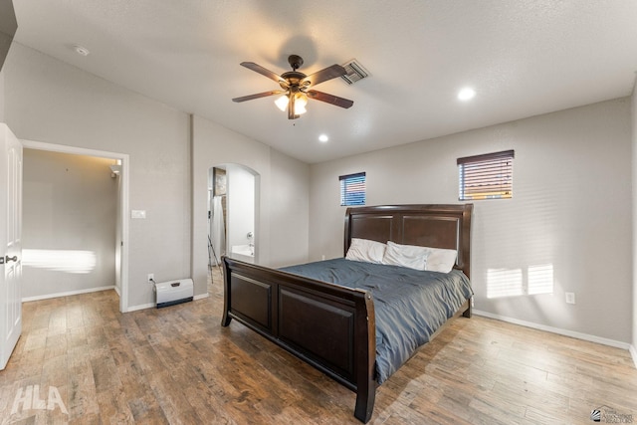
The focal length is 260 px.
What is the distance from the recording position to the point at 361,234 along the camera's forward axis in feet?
15.6

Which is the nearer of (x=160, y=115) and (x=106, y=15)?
(x=106, y=15)

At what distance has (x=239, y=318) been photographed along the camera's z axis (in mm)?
3066

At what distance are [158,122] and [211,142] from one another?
2.61 ft

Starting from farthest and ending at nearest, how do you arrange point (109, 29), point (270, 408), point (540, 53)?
point (109, 29) → point (540, 53) → point (270, 408)

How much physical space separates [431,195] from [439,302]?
1862 mm

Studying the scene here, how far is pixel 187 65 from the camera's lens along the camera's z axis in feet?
10.0

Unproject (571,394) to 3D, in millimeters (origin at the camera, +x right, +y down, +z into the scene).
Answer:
(1957, 1407, 2023)

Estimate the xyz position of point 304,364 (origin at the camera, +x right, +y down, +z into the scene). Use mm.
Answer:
(-135, 1420, 2443)

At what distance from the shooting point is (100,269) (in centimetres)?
479

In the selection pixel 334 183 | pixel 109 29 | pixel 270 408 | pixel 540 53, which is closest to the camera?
pixel 270 408

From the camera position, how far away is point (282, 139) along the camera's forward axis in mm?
4918

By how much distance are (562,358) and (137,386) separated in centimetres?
382

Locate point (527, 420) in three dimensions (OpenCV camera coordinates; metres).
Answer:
(1.40, 1.40, 1.76)

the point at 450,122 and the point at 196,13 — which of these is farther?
the point at 450,122

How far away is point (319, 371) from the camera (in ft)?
6.91

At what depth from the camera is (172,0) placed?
2.21m

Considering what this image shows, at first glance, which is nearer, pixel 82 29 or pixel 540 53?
pixel 540 53

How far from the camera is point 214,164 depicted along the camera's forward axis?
4547 millimetres

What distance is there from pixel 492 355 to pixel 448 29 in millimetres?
2982

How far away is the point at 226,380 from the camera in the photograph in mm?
2172

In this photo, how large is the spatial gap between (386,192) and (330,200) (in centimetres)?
138

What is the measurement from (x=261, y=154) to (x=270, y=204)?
102 cm
